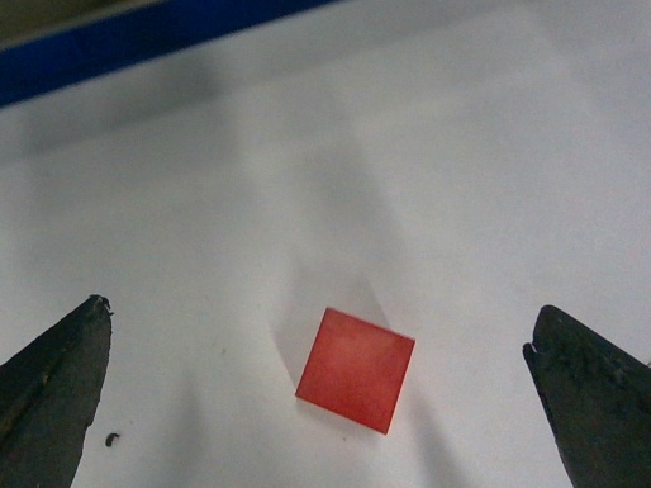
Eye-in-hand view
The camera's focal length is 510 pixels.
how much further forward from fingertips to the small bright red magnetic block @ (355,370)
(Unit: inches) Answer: 2.1 in
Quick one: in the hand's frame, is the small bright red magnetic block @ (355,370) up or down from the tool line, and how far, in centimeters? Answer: 7.5 cm down
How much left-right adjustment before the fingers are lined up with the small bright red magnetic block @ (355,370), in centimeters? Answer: 2.0 cm to the right
